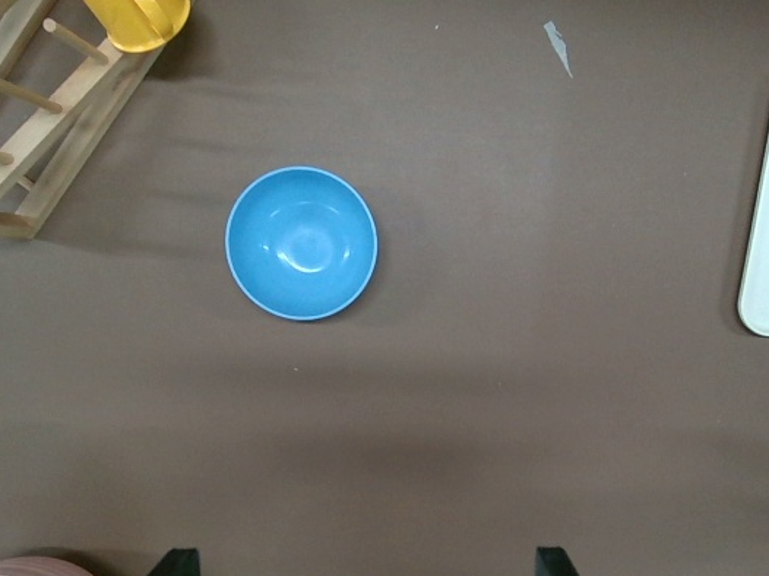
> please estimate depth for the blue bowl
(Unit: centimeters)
~54.1 cm
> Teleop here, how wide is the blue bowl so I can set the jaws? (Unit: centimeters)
~13.4 cm
